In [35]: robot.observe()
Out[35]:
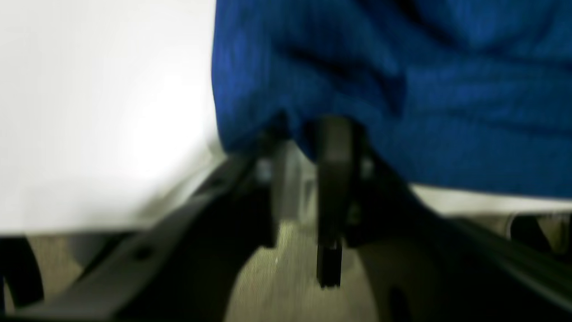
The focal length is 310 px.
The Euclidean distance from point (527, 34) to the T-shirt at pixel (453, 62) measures 3.7 centimetres.
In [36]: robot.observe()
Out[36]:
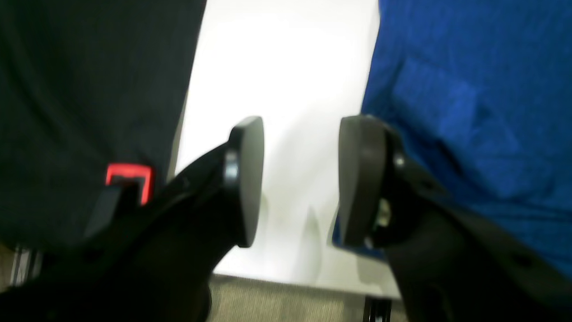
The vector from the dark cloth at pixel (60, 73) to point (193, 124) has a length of 9.9 centimetres.
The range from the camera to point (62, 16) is 22.3 centimetres.
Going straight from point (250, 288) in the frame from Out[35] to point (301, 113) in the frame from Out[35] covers 88.5 centimetres.
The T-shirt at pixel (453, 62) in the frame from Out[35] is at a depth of 11.9 centimetres.
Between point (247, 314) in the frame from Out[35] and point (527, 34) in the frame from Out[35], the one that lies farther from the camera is point (247, 314) in the frame from Out[35].
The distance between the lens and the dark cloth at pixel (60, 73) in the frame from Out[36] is 22.1 centimetres.
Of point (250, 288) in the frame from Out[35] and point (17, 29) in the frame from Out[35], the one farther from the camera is point (250, 288) in the frame from Out[35].
